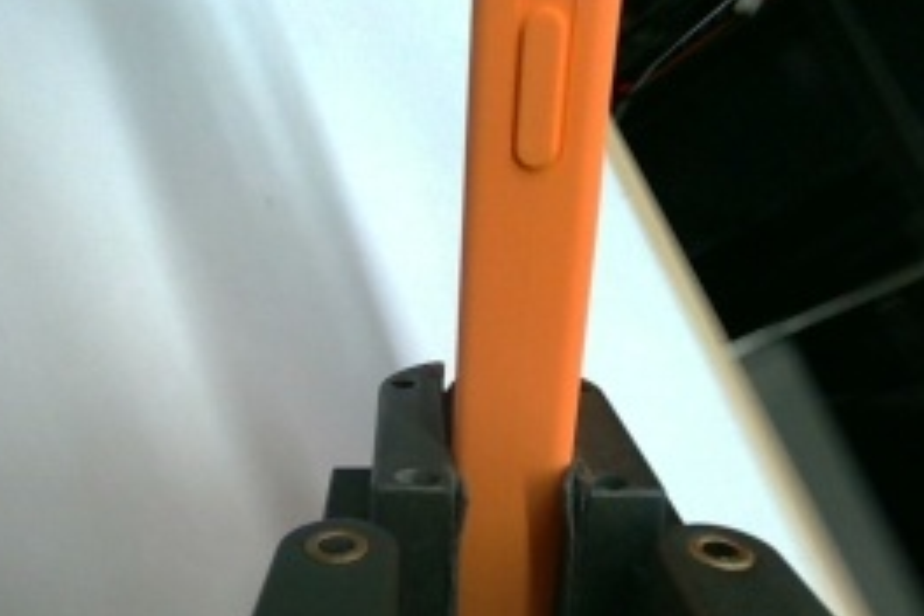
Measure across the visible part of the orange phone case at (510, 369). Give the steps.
Actual size ≈ 1.2 cm
Endpoints: (455, 367), (580, 373)
Size in pixels = sqrt((580 - 455)^2 + (373 - 367)^2) = 125 px
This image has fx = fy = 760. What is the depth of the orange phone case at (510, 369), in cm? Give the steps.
Distance from the camera = focal length * actual size / size in pixels = 760 * 1.2 / 125 = 7.3 cm
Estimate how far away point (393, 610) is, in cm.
6.1
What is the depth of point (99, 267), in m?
0.158
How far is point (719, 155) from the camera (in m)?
1.150
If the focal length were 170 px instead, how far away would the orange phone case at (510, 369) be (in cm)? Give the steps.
Distance from the camera = focal length * actual size / size in pixels = 170 * 1.2 / 125 = 1.6 cm
